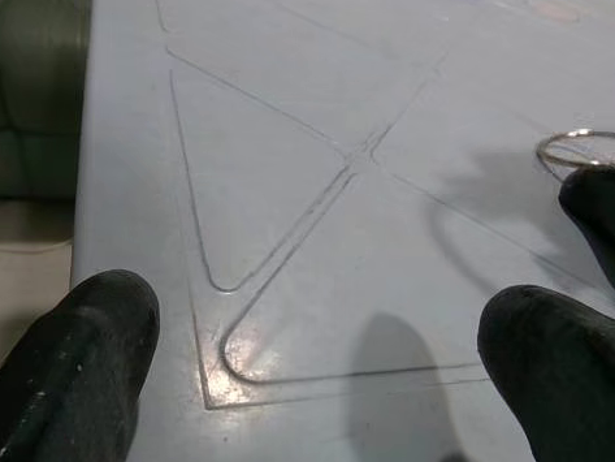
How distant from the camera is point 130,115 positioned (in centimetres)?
19.1

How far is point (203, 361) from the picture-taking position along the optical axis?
0.12 m

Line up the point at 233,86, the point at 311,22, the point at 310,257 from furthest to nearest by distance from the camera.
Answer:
the point at 311,22 > the point at 233,86 > the point at 310,257

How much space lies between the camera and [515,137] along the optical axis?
9.98 inches

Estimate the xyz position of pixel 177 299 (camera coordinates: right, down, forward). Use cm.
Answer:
(-3.2, 1.7, 12.9)

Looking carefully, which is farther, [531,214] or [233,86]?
[233,86]

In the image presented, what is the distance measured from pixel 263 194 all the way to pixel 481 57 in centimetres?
22.9

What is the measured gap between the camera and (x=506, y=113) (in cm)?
27.3

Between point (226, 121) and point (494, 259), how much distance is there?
0.358 ft

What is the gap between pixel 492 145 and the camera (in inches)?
9.47

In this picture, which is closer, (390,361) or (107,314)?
(107,314)

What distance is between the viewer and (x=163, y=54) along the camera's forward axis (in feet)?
0.78

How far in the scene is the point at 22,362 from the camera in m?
0.07

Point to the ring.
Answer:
(590, 147)

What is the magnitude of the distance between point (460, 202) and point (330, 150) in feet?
0.17

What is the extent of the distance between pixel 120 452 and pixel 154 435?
1.8 cm

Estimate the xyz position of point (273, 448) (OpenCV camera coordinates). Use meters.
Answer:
(-0.007, 0.044, 0.104)

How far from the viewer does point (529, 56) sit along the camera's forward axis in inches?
14.39
